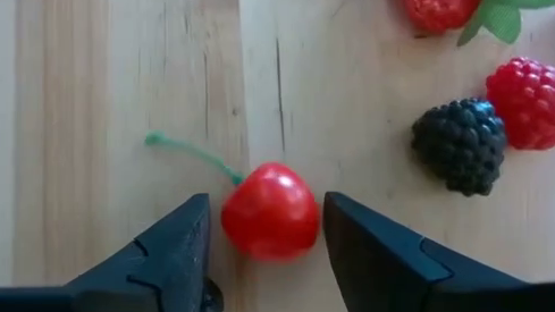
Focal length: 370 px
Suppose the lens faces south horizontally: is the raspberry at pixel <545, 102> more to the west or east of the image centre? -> West.
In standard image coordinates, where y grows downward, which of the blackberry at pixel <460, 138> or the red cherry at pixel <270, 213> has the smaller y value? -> The blackberry.
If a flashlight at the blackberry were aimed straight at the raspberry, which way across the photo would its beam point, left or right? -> Right.
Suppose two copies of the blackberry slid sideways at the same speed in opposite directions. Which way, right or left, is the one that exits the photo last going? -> Left.
